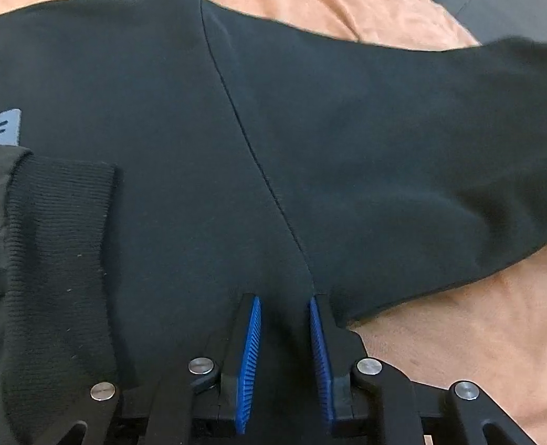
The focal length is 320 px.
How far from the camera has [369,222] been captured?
0.476 ft

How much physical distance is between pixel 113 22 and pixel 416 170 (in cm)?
22.1

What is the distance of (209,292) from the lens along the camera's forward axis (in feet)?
0.388

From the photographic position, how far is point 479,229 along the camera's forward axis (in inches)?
6.20

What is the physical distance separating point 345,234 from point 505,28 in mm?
1287

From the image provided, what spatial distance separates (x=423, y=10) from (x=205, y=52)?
0.381m

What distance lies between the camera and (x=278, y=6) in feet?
0.798

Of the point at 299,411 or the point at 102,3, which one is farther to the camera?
the point at 102,3

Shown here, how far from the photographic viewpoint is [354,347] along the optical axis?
0.086 m

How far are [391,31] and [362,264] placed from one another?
0.890ft

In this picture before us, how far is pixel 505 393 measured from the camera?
0.413 feet

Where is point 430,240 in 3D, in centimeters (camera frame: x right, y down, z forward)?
(7.7, 0.9, 14.6)

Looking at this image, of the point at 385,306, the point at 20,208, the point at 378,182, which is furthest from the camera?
the point at 378,182

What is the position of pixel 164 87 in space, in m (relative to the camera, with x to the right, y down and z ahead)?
(-0.059, -0.073, 0.156)

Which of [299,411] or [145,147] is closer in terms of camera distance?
[299,411]

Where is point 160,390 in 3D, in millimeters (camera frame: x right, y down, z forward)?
(-27, 40, 66)

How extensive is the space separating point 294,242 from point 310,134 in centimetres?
6.6

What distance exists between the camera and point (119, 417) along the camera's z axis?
59 millimetres

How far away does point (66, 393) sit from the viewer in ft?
0.275

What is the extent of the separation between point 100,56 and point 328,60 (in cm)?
15.3

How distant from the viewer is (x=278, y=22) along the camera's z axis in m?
0.211

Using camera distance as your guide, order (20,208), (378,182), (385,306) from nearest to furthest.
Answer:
(20,208)
(385,306)
(378,182)

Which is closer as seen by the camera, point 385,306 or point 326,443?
point 326,443
